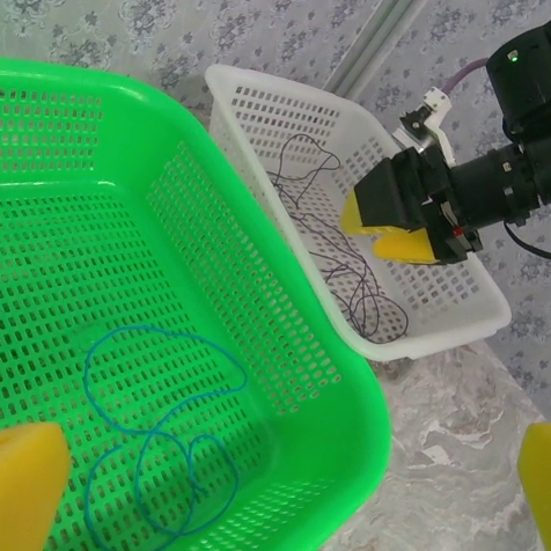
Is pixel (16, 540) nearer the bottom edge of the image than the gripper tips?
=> yes
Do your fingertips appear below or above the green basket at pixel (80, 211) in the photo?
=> below
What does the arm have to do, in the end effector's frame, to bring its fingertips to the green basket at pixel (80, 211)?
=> 18 cm left, 4 cm down, 31 cm forward
